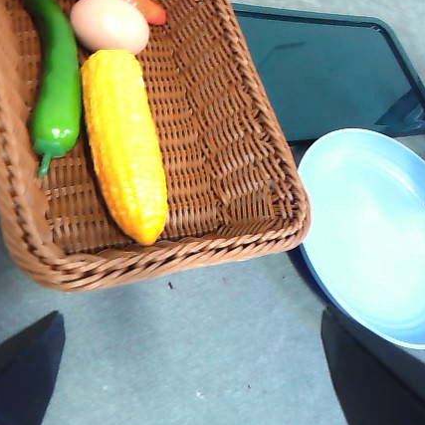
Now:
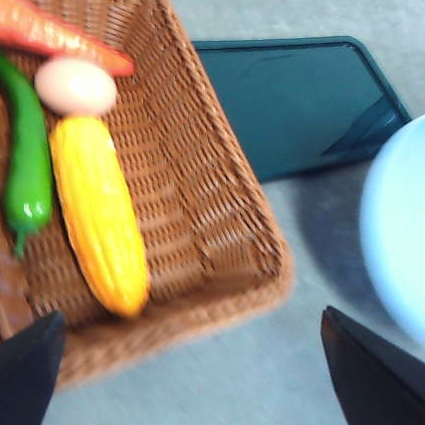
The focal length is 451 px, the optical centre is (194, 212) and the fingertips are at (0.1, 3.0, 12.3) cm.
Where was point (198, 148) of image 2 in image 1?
[225, 98]
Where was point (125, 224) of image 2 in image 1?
[150, 152]
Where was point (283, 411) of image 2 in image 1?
[285, 356]
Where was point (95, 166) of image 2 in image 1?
[125, 94]
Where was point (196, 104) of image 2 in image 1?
[227, 54]
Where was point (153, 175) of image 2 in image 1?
[178, 121]
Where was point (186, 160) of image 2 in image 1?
[212, 110]
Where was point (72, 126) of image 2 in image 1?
[105, 55]
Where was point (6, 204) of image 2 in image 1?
[35, 126]
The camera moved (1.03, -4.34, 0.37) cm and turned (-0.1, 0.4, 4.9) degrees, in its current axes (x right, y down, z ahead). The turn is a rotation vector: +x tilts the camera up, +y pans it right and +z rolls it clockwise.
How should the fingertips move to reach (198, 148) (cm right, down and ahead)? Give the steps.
Same point in image 1: (225, 98)
Lens distortion: small
Without the rotation = (225, 98) rotated by (0.1, -0.4, -4.9) degrees = (212, 95)
Shift in y = 95 - 148 = -53 px
Pixels from centre = 95 - 212 = -117 px
Depth = (focal length * move down - pixels from centre * move ahead) / shift = (451 * (-4.34) - (-117) * 0.37) / (-53) = (-1957.34 - (-43.29)) / (-53) = -1914.05 / (-53) = 36.1 cm
Right of the camera = (x - centre x) * depth / focal length = (198 - 194) * 36.1 / 451 = 0.3 cm
Down from the camera = (y - centre y) * depth / focal length = (148 - 212) * 36.1 / 451 = -5.1 cm
From the fingertips = (right, down, depth) - fingertips = (0.3, -5.1, 36.1) - (0.1, 3.0, 12.3) = (0.2, -8.1, 23.8) cm
Between the fingers? no
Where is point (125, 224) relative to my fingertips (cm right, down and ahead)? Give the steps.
Same point in image 1: (150, 152)
Lens distortion: small
Without the rotation = (150, 152) rotated by (0.1, -0.4, -4.9) degrees = (142, 155)
Shift in y = 155 - 224 = -69 px
Pixels from centre = 155 - 212 = -57 px
Depth = (focal length * move down - pixels from centre * move ahead) / shift = (451 * (-4.34) - (-57) * 0.37) / (-69) = (-1957.34 - (-21.09)) / (-69) = -1936.25 / (-69) = 28.1 cm
Right of the camera = (x - centre x) * depth / focal length = (125 - 194) * 28.1 / 451 = -4.3 cm
Down from the camera = (y - centre y) * depth / focal length = (224 - 212) * 28.1 / 451 = 0.7 cm
From the fingertips = (right, down, depth) - fingertips = (-4.3, 0.7, 28.1) - (0.1, 3.0, 12.3) = (-4.4, -2.3, 15.8) cm
Between the fingers? no
